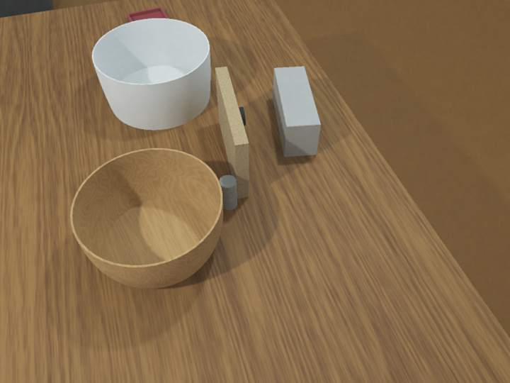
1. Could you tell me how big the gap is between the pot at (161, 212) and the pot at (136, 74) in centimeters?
14
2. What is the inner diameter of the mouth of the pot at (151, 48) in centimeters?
21
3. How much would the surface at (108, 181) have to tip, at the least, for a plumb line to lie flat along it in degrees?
5
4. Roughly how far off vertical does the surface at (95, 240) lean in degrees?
22
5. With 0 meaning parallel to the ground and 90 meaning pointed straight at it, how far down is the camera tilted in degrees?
51
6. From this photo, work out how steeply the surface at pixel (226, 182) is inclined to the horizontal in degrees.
1
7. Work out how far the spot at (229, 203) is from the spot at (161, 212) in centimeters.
11
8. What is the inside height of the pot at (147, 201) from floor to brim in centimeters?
9
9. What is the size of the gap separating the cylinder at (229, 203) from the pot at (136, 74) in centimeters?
19
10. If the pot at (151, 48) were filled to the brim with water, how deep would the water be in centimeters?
10
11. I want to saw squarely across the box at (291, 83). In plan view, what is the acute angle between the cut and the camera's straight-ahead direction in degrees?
84
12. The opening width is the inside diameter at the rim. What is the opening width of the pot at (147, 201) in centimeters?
20
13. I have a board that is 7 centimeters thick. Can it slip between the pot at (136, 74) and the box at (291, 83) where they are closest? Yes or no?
yes
